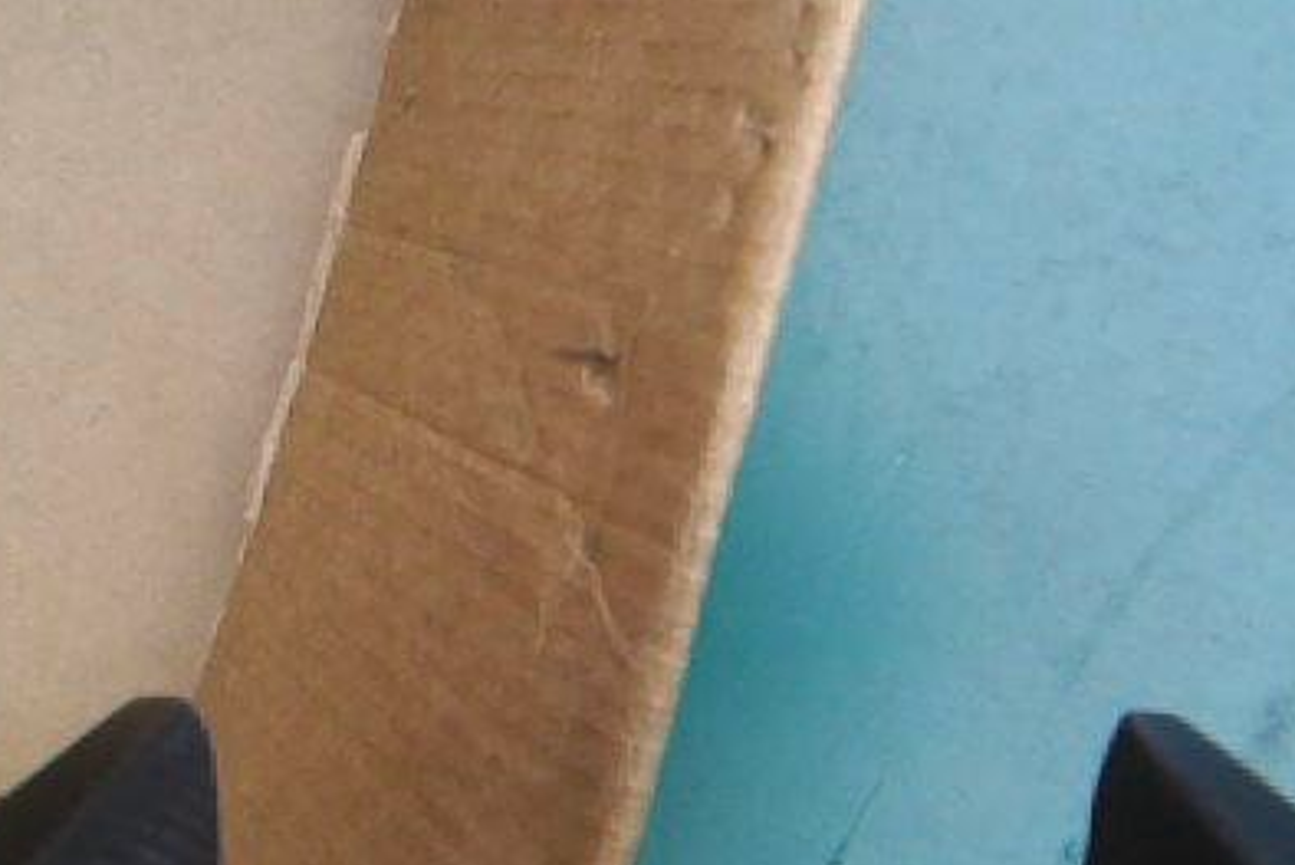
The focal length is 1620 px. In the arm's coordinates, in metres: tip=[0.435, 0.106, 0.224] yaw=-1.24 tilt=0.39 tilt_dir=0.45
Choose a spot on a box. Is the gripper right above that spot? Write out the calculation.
Box: at (41, 373)
Where the gripper would land: (660, 750)
Offset right in the image ≈ -0.103 m
Offset up in the image ≈ 0.036 m
Image right, in the arm's axes = (cos(yaw), sin(yaw)) = (cos(-1.24), sin(-1.24)) = (0.325, -0.946)
Image up, in the arm's axes = (-sin(yaw), cos(yaw)) = (0.946, 0.325)
Move = offset right × image right + offset up × image up = -0.103 × (0.325, -0.946) + 0.036 × (0.946, 0.325) = (0.001, 0.109) m
Goal = tip + move = (0.435, 0.106) + (0.001, 0.109) = (0.436, 0.215) m
Length of the move = √(0.001² + 0.109²) = 0.109 m
Lined up (within 0.02 m)? 0.109 ≥ 0.02, so no
